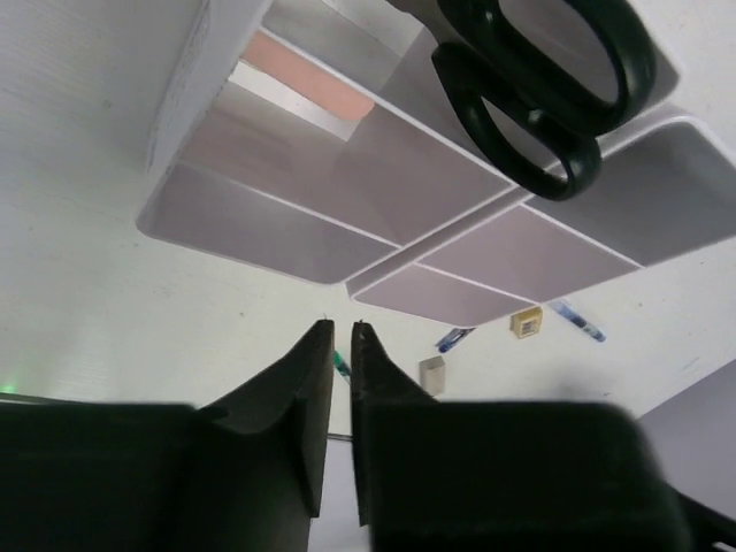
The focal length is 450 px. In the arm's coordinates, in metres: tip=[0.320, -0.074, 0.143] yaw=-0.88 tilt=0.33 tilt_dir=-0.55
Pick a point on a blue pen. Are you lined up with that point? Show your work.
Blue pen: pixel (587, 324)
Spot straight below the gripper: (275, 145)
Error right in the image ~ 0.282 m
Error up in the image ~ -0.237 m
Image right, in the arm's axes = (cos(yaw), sin(yaw)) = (cos(-0.88), sin(-0.88)) = (0.637, -0.771)
Image up, in the arm's axes = (-sin(yaw), cos(yaw)) = (0.771, 0.637)
Move = error right * image right + error up * image up = 0.282 * (0.637, -0.771) + (-0.237) * (0.771, 0.637) = (-0.003, -0.368) m
New position = tip + move = (0.320, -0.074) + (-0.003, -0.368) = (0.317, -0.442) m
Distance to move = sqrt((-0.003)**2 + (-0.368)**2) = 0.368 m
Lined up (within 0.02 m)? 0.368 >= 0.02, so no
